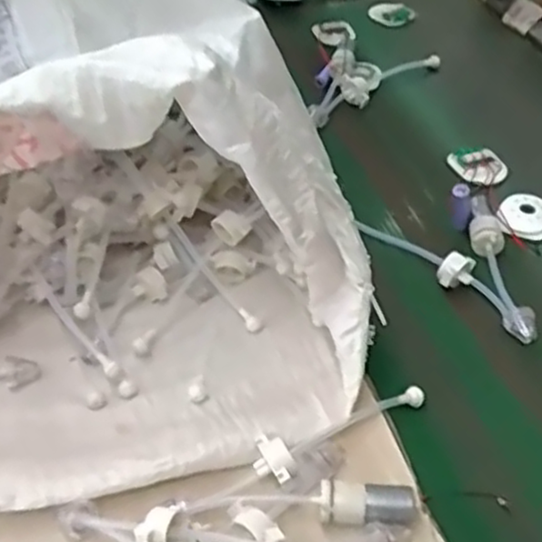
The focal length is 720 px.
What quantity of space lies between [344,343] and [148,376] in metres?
0.15

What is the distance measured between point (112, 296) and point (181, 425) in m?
0.14

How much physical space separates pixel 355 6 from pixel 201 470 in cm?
78.9

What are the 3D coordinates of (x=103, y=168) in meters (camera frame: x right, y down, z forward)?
(-0.139, -0.085, 0.596)

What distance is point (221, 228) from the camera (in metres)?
0.60

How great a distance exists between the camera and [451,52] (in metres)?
0.94

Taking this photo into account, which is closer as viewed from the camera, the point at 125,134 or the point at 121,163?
the point at 125,134

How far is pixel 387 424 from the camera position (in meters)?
0.50

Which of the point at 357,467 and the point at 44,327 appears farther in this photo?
the point at 44,327

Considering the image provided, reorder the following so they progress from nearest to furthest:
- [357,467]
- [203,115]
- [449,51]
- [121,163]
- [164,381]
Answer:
[203,115] → [357,467] → [164,381] → [121,163] → [449,51]

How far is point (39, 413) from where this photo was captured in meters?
0.53

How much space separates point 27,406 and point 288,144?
0.27 m

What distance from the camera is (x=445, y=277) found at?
2.003 ft

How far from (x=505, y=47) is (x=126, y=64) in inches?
26.82

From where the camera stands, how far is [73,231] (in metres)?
0.56

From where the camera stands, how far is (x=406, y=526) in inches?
17.48

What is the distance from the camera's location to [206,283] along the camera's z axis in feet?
1.94

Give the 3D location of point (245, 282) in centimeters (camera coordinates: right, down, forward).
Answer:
(-2.2, 1.0, 61.1)

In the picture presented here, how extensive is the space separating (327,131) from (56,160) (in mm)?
354

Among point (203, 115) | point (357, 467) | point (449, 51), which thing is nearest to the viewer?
point (203, 115)

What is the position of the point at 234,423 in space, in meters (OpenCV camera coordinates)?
(-0.026, 0.109, 0.509)

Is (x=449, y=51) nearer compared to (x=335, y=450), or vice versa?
(x=335, y=450)

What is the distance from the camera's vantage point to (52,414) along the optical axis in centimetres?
52.3
